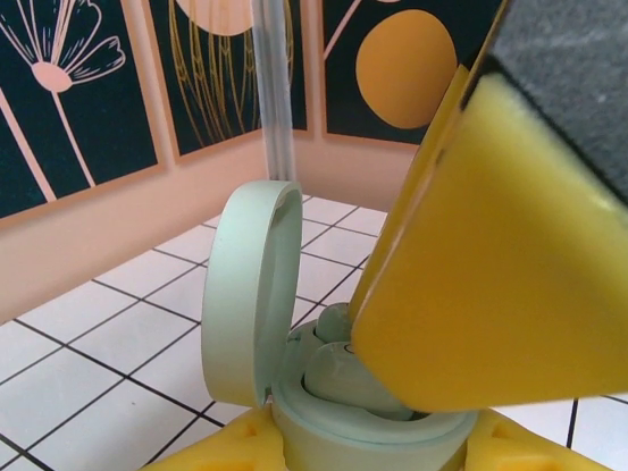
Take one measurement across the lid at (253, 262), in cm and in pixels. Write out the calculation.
Real span: about 3.8 cm
Opposite edges: (236, 403), (263, 181)
Span in pixels = sqrt((263 - 236)^2 + (403 - 181)^2) = 224 px
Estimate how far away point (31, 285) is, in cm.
54.5
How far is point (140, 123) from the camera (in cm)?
62.6
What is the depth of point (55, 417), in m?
0.401
